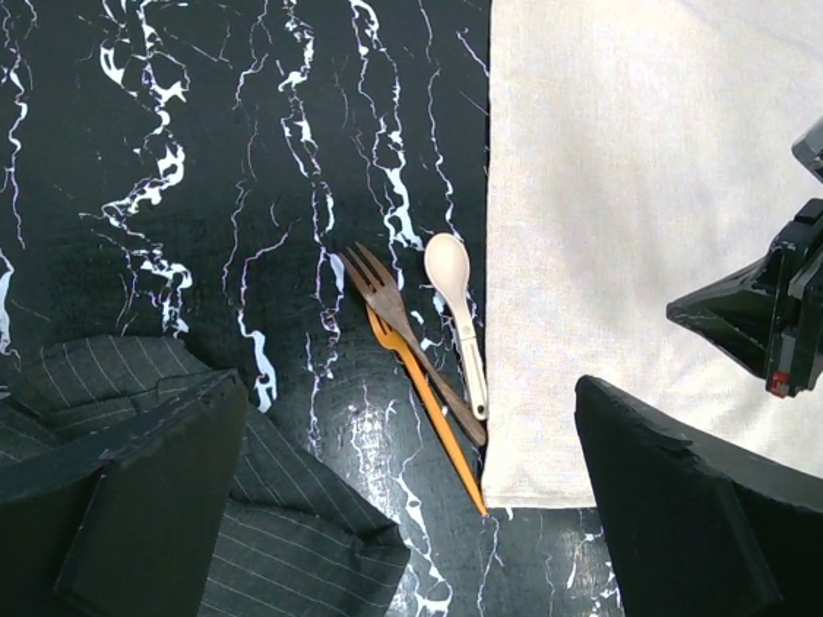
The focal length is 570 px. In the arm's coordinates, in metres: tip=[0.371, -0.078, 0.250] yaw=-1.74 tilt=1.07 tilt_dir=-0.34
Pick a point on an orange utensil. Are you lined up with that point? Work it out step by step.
Orange utensil: pixel (388, 338)
Spot straight below the gripper: (308, 402)
Error right in the picture ≈ 0.051 m
Error up in the picture ≈ 0.043 m
Picture right, in the arm's axes = (cos(yaw), sin(yaw)) = (cos(-1.74), sin(-1.74)) = (-0.168, -0.986)
Picture up, in the arm's axes = (-sin(yaw), cos(yaw)) = (0.986, -0.168)
Move = error right × picture right + error up × picture up = 0.051 × (-0.168, -0.986) + 0.043 × (0.986, -0.168) = (0.034, -0.058) m
Goal = tip + move = (0.371, -0.078) + (0.034, -0.058) = (0.405, -0.136) m
Length of the move = √(0.034² + (-0.058)²) = 0.067 m
Lined up (within 0.02 m)? 0.067 ≥ 0.02, so no
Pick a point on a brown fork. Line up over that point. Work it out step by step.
Brown fork: pixel (376, 285)
Spot straight below the gripper: (308, 402)
Error right in the picture ≈ 0.039 m
Error up in the picture ≈ 0.076 m
Picture right, in the arm's axes = (cos(yaw), sin(yaw)) = (cos(-1.74), sin(-1.74)) = (-0.168, -0.986)
Picture up, in the arm's axes = (-sin(yaw), cos(yaw)) = (0.986, -0.168)
Move = error right × picture right + error up × picture up = 0.039 × (-0.168, -0.986) + 0.076 × (0.986, -0.168) = (0.068, -0.051) m
Goal = tip + move = (0.371, -0.078) + (0.068, -0.051) = (0.439, -0.129) m
Length of the move = √(0.068² + (-0.051)²) = 0.085 m
Lined up to begin with (within 0.02 m)? 0.085 ≥ 0.02, so no
